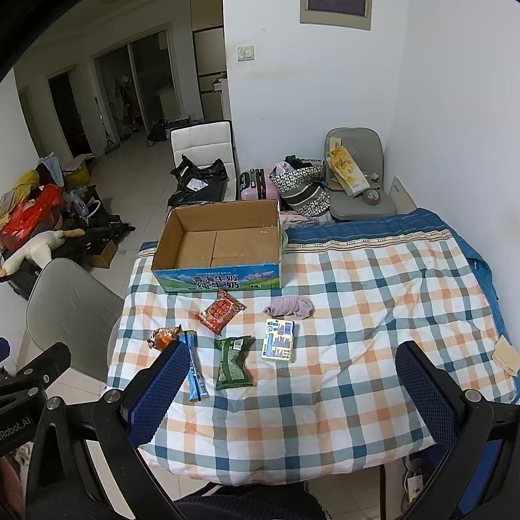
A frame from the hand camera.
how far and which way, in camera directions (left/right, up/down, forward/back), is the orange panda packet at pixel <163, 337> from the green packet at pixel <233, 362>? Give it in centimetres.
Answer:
18.5 centimetres to the left, 3.4 centimetres up, 3.2 centimetres forward
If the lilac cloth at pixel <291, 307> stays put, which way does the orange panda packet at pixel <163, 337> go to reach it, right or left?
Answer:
Right
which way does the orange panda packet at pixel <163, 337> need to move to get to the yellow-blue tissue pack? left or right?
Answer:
Right
